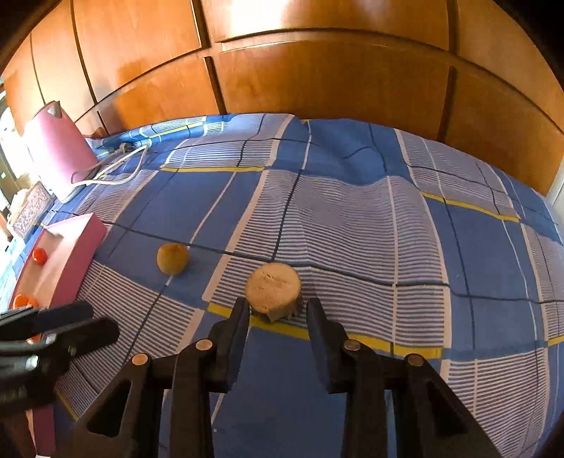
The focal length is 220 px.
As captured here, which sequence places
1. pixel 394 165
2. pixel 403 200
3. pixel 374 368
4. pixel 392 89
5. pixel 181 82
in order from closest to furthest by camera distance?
pixel 374 368, pixel 403 200, pixel 394 165, pixel 392 89, pixel 181 82

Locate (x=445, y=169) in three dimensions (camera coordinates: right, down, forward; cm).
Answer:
(20.5, -9.3, 19.5)

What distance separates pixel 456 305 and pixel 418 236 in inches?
2.48

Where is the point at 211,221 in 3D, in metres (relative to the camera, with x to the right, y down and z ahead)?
(-0.061, -0.022, 0.195)

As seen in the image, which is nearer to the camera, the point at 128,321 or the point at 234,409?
the point at 234,409

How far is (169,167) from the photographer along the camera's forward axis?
27.1 centimetres

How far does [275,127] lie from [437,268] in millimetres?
247

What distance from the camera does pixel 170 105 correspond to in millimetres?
329

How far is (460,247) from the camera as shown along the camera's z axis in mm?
142

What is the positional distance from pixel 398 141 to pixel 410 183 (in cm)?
9.7

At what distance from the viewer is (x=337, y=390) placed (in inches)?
2.47

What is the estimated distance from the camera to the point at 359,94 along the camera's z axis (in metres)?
0.25

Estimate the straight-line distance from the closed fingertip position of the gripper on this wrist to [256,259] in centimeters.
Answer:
4.6

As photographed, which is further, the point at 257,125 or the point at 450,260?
the point at 257,125

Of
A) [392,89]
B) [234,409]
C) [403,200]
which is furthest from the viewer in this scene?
[392,89]

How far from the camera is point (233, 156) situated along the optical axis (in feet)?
0.82

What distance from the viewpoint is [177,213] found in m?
0.21

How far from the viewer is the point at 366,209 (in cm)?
17.6

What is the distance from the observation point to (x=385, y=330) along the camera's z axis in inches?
4.51

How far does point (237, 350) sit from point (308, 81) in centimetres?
35.0

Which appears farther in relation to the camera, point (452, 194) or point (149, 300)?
point (452, 194)

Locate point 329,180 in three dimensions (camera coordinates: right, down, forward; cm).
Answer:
(5.2, -6.4, 20.4)

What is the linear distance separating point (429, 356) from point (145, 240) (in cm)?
25.8

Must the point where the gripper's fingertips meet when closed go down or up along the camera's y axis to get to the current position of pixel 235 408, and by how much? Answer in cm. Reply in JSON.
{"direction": "down", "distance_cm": 5.7}

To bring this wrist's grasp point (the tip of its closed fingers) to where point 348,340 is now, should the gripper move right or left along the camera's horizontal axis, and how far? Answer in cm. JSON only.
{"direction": "right", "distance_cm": 2.8}

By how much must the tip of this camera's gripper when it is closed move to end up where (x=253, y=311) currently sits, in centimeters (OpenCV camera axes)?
(-1.7, 0.5, 0.5)

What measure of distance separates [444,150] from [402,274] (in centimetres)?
22.9
